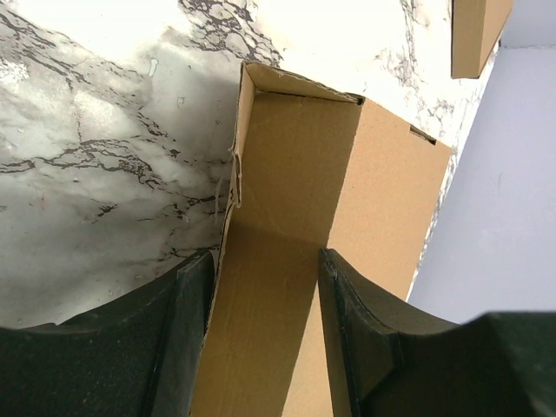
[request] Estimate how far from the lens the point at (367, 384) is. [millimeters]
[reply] 64
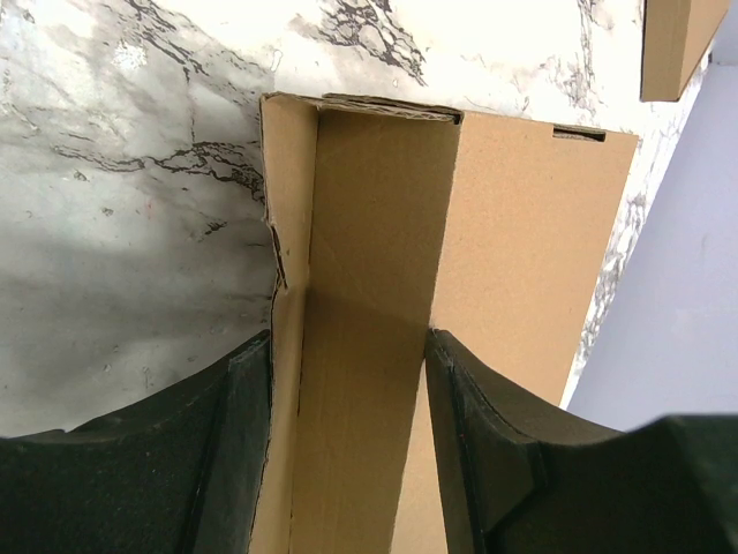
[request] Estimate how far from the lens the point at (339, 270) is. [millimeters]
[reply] 163
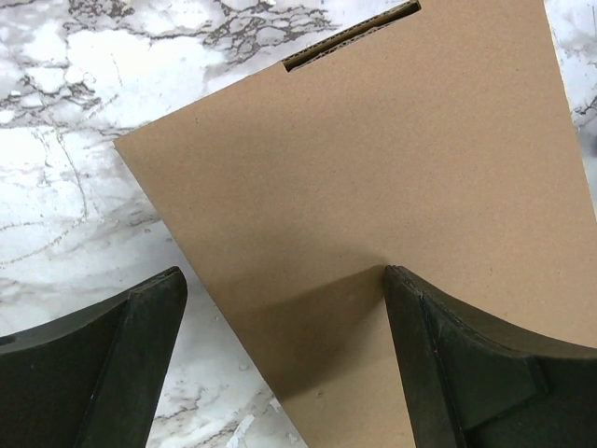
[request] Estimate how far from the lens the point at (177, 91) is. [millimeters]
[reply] 170
